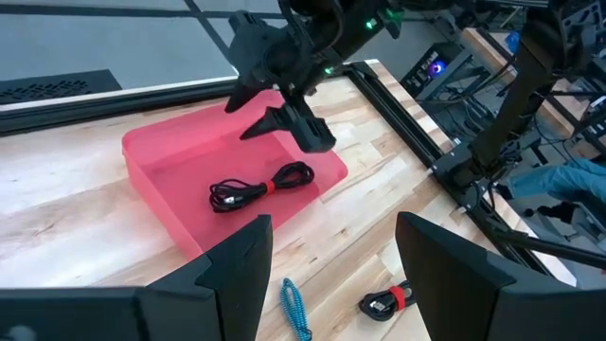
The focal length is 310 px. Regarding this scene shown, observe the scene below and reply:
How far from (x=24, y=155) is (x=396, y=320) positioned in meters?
0.510

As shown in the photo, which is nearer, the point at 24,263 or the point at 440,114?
the point at 24,263

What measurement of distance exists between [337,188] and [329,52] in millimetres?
279

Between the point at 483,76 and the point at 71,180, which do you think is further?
the point at 483,76

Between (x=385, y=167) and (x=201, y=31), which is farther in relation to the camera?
(x=201, y=31)

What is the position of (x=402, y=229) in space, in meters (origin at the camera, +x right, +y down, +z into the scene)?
(0.031, 0.018, 0.099)

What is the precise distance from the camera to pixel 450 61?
92.26 inches

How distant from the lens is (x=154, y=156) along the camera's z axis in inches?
15.96

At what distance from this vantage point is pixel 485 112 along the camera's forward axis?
8.737ft

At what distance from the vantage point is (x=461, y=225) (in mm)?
644

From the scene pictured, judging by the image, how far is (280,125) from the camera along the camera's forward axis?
0.337m

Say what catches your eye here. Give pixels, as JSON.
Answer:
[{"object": "cable", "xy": [260, 186]}]

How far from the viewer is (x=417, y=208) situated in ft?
1.981

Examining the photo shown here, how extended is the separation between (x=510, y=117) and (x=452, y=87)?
2370mm

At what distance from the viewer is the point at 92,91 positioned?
2.343 feet

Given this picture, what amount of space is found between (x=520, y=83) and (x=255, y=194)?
43.4 cm

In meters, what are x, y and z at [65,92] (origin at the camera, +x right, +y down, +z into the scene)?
(-0.538, -0.182, 0.679)

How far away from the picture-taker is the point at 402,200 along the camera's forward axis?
598 millimetres
